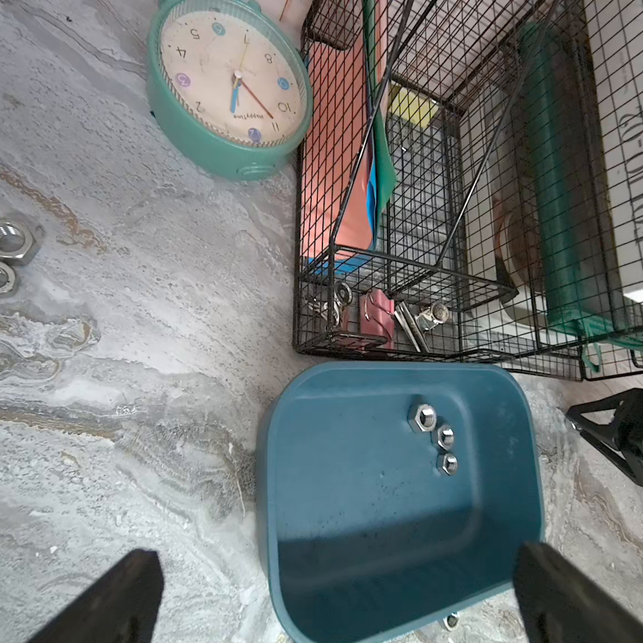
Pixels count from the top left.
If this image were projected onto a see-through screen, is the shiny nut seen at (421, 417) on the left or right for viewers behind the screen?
left
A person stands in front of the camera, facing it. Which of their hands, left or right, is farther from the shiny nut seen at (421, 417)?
right
